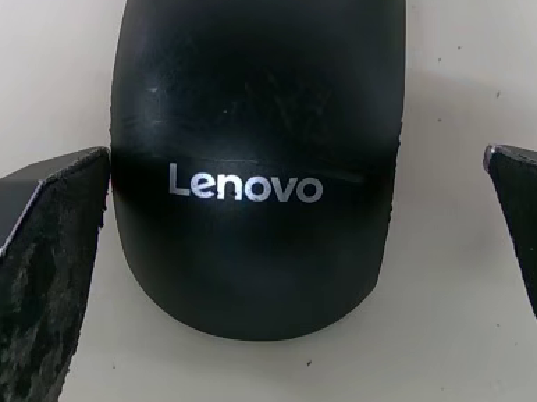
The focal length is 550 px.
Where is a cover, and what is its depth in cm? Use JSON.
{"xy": [259, 86], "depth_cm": 9.2}
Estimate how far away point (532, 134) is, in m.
0.11
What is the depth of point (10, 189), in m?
0.07
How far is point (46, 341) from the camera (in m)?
0.07
